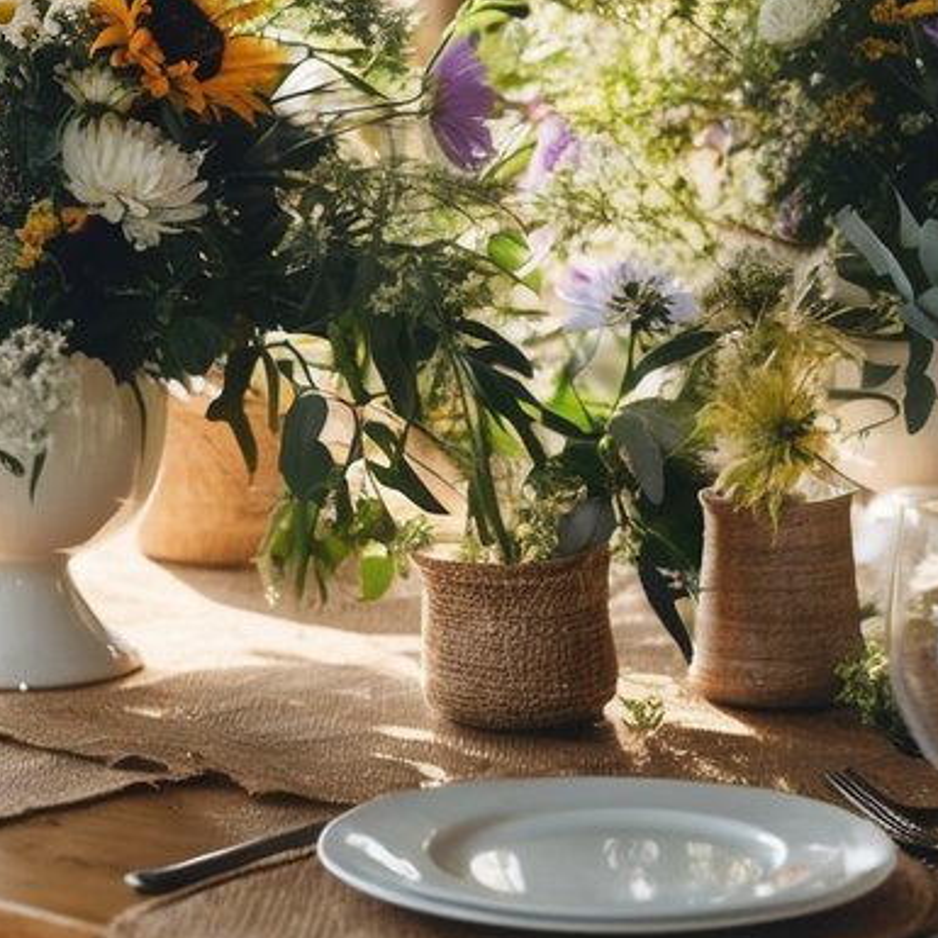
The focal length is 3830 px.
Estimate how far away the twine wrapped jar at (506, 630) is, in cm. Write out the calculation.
Opposite edges: (421, 640), (614, 640)
Physical span ≈ 9.0 cm
Apparent span = 614 - 421 = 193 px
Depth = focal length * physical span / apparent span = 3830 * 9.0 / 193 = 178.6 cm
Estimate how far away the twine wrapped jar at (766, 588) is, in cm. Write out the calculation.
Opposite edges: (793, 497), (792, 712)
Physical span ≈ 10.3 cm
Apparent span = sqrt((793 - 792)^2 + (712 - 497)^2) = 215 px
Depth = focal length * physical span / apparent span = 3830 * 10.3 / 215 = 183.5 cm
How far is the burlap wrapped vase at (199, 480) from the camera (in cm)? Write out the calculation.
Opposite edges: (204, 390), (204, 571)
Physical span ≈ 10.2 cm
Apparent span = 571 - 390 = 181 px
Depth = focal length * physical span / apparent span = 3830 * 10.2 / 181 = 215.8 cm
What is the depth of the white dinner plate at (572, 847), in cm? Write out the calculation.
Opposite edges: (315, 854), (898, 854)
Physical span ≈ 24.0 cm
Apparent span = 898 - 315 = 583 px
Depth = focal length * physical span / apparent span = 3830 * 24.0 / 583 = 157.7 cm
